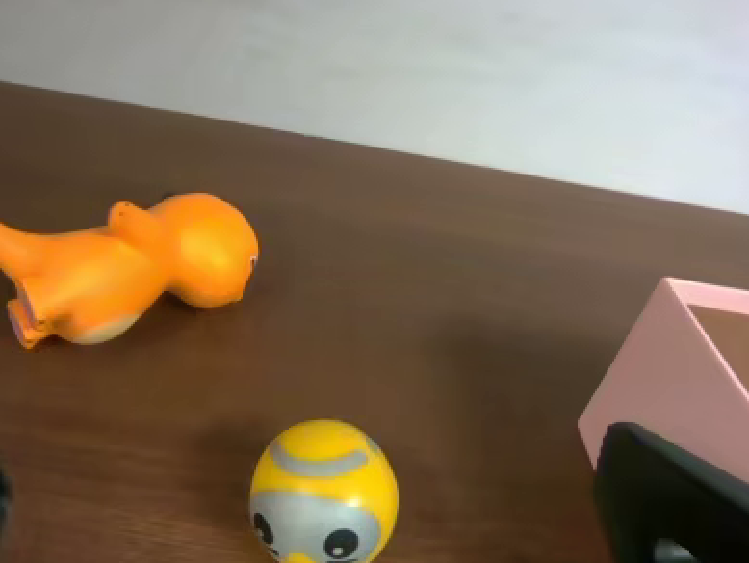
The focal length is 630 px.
After a horizontal flip of this photo, the gripper would be on which side of the orange toy at (93,274): left or right? Left
Of the orange toy at (93,274) and the yellow ball toy at (324,494), how many sit further right in the photo than the yellow ball toy at (324,494): one or none? None
If your eyes travel up the frame, which of the yellow ball toy at (324,494) or the orange toy at (93,274) is the final one they meet? The orange toy
